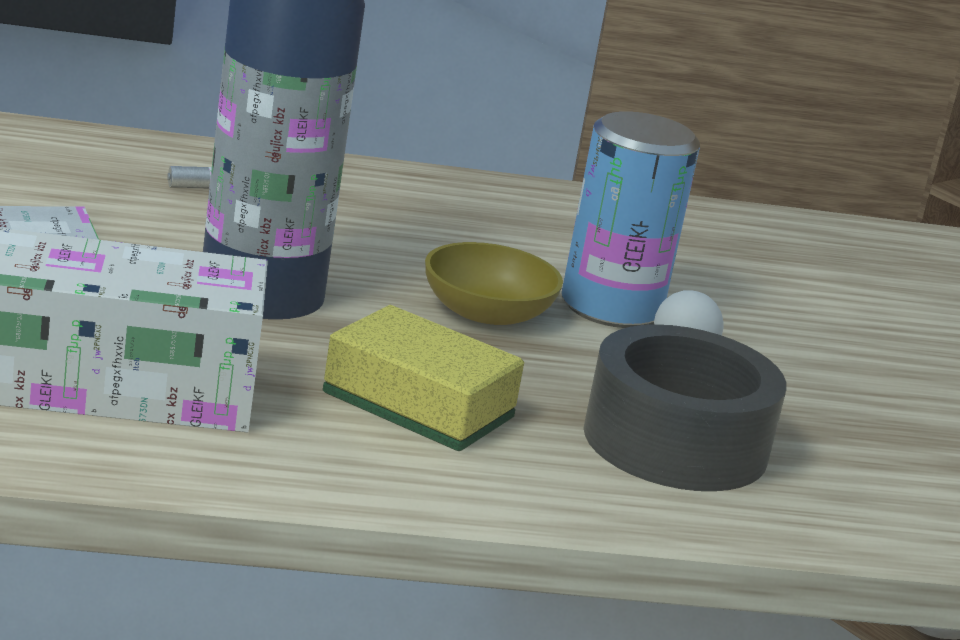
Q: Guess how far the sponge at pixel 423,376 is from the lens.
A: About 1.03 meters
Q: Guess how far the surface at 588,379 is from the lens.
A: About 1.14 meters
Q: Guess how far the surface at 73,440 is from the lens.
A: About 0.98 meters
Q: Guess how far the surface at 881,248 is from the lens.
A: About 1.42 meters
